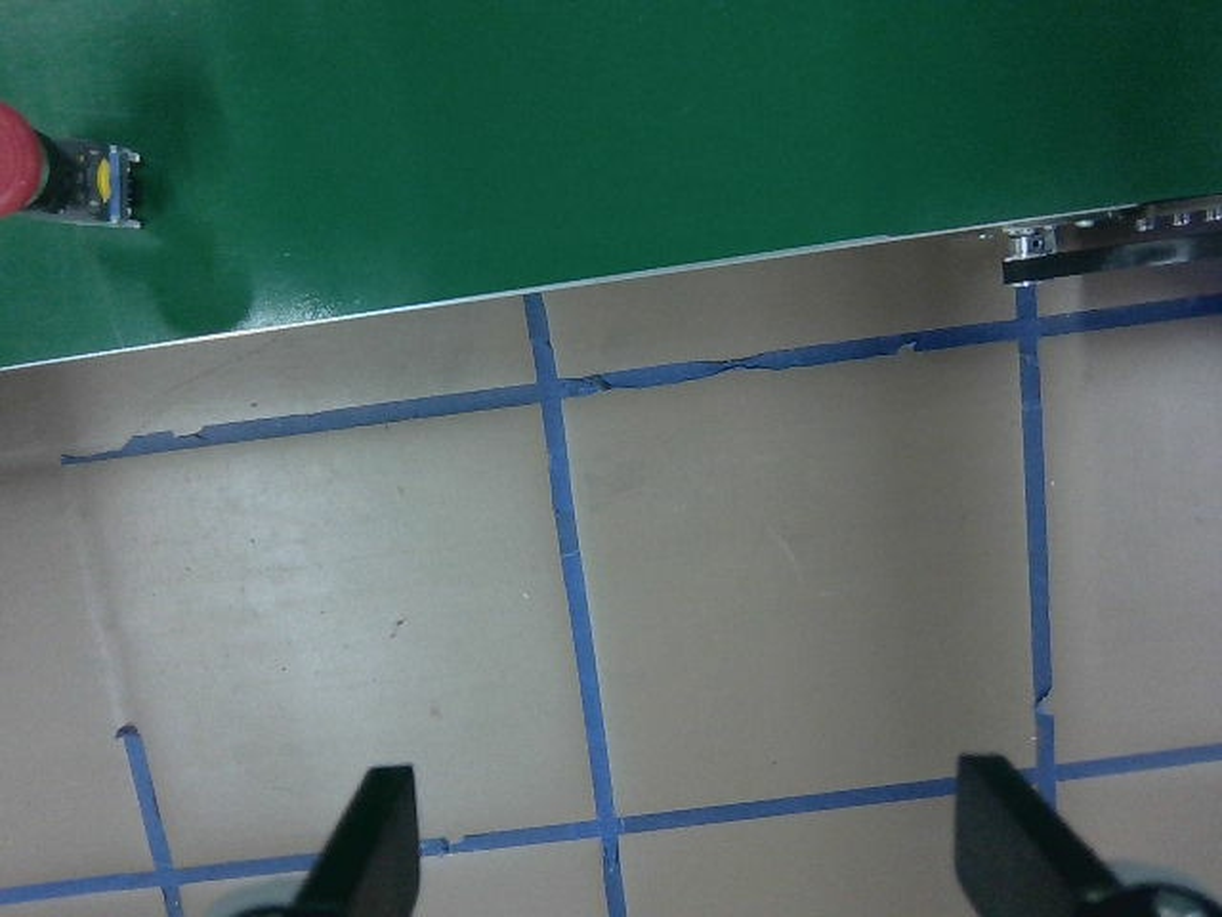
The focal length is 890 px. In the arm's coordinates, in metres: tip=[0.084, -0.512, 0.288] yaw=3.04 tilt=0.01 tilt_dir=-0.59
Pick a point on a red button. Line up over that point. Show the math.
Red button: pixel (23, 153)
Spot straight below the gripper: (642, 508)
Gap right in the picture: about -0.205 m
Gap up in the picture: about 0.149 m
Picture right, in the arm's axes = (cos(yaw), sin(yaw)) = (cos(3.04), sin(3.04)) = (-0.995, 0.101)
Picture up, in the arm's axes = (-sin(yaw), cos(yaw)) = (-0.101, -0.995)
Move = gap right * picture right + gap up * picture up = -0.205 * (-0.995, 0.101) + 0.149 * (-0.101, -0.995) = (0.189, -0.169) m
Target = tip + move = (0.084, -0.512) + (0.189, -0.169) = (0.273, -0.681) m
Distance to move = sqrt(0.189^2 + (-0.169)^2) = 0.254 m
Already lined up (within 0.02 m)? 0.254 >= 0.02, so no
